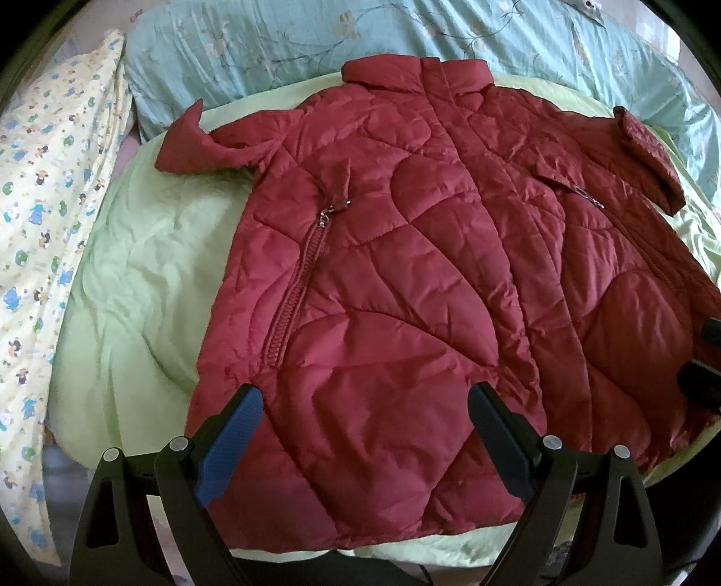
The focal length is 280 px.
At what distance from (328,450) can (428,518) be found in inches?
3.44

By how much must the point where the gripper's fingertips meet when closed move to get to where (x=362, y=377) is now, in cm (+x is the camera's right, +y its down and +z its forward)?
(0.0, 1.6, 5.9)

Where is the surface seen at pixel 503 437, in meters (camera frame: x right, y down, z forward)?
(0.045, 0.043, 0.076)

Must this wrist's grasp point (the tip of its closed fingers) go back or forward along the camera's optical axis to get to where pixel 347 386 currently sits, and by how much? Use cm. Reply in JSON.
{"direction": "forward", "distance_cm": 5.7}

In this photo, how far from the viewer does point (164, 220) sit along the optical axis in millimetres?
328

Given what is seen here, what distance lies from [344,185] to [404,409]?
0.195m

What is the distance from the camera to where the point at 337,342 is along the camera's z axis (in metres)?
0.201

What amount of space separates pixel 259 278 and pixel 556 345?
242 millimetres

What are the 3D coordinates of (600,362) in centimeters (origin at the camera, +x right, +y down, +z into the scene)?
(19.1, 4.8, 16.6)

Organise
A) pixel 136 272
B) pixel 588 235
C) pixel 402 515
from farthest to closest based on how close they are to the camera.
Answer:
pixel 136 272 > pixel 588 235 > pixel 402 515

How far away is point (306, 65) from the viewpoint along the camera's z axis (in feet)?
1.586

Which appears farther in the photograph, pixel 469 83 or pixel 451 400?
pixel 469 83

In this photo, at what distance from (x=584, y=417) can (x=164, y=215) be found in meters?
0.532

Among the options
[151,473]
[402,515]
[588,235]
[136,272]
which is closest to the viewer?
[151,473]

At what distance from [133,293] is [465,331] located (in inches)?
14.91

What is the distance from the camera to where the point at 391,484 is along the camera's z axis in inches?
6.08

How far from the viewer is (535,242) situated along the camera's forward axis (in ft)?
0.731

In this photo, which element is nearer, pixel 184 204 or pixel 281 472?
pixel 281 472

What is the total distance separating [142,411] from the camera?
20.7cm

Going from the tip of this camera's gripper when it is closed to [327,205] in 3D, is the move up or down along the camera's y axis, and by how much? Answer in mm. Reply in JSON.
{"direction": "up", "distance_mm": 119}

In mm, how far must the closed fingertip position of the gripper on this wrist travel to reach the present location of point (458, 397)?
87

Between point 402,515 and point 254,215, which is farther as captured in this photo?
point 254,215

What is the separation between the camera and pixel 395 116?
1.045ft

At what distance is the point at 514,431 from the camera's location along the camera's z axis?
0.074 m

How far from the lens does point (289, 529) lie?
141mm

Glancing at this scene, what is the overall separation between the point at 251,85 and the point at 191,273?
1.939 feet

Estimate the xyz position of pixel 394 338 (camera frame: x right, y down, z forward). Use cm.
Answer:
(2.3, 2.6, 20.1)
